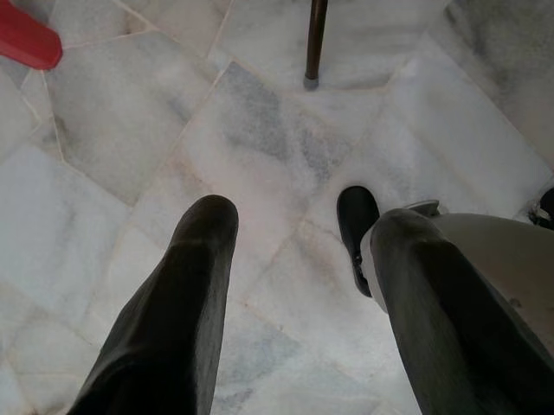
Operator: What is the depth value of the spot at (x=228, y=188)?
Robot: 0.649 m.
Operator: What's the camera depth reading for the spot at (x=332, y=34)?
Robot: 0.605 m.
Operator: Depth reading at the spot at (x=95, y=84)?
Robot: 0.659 m.
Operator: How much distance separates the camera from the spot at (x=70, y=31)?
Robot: 0.655 m.
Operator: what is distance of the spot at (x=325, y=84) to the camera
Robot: 0.614 m.
